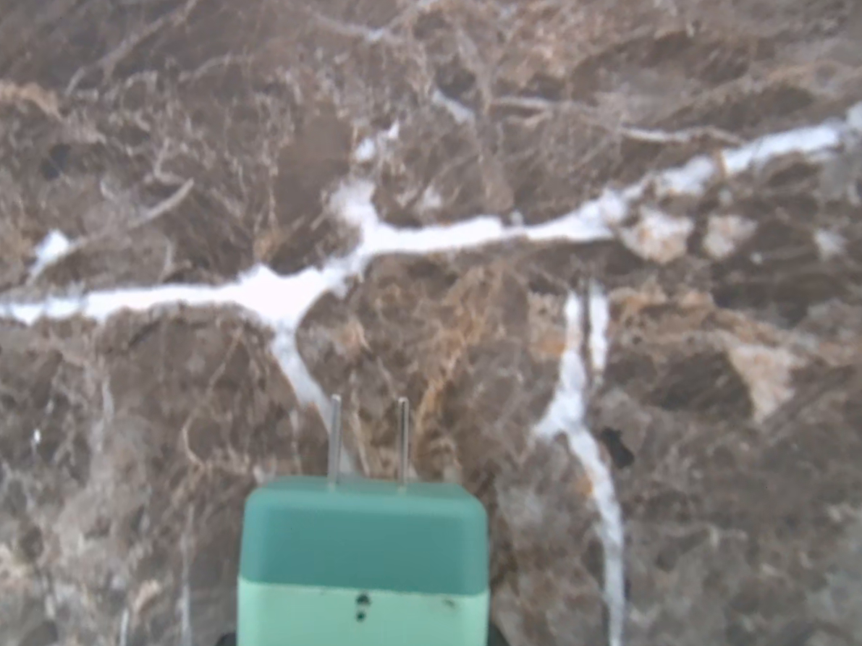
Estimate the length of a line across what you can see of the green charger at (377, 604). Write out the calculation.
True size ≈ 4.0 cm
Opposite edges: (238, 597), (489, 610)
Size in the image = √((489 - 238)² + (610 - 597)²) = 251 px
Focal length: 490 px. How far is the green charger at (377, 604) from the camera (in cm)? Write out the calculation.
Distance from the camera = focal length · true size / size in the image = 490 · 4.0 / 251 = 7.8 cm
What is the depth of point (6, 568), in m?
0.111
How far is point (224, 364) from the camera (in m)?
0.111
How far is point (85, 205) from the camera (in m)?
0.119
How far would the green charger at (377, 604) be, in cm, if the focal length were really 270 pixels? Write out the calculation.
Distance from the camera = focal length · true size / size in the image = 270 · 4.0 / 251 = 4.3 cm
